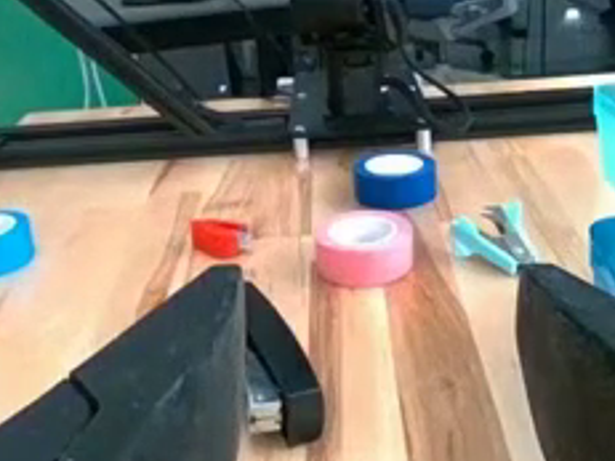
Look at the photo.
Question: Please report the distance between the lens and pixel (x=528, y=123). (in centimeters) No need to be exact. Just the number.
Answer: 77

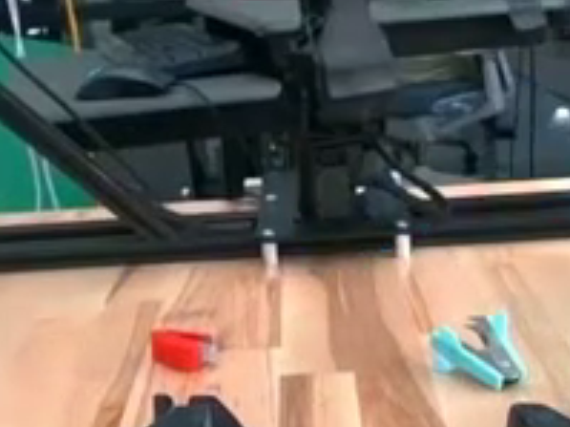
Question: Please report the distance between the lens and pixel (x=476, y=345). (in centimeters) No need to be exact. Just the number.
Answer: 57

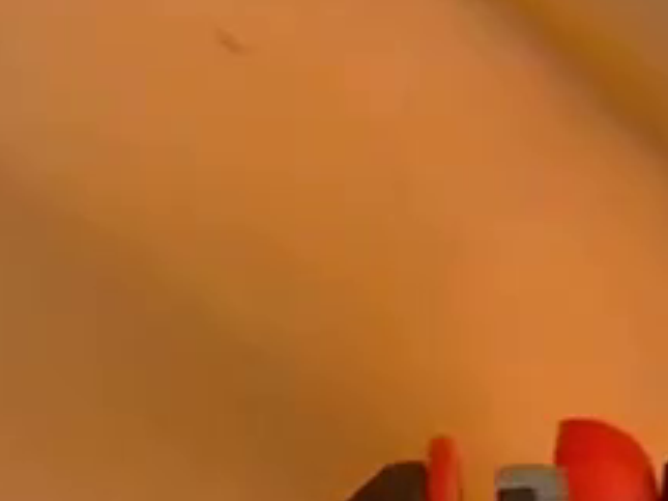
Question: Please report the distance between the lens and pixel (x=259, y=135). (in centimeters) No need to be exact. Just the number.
Answer: 12

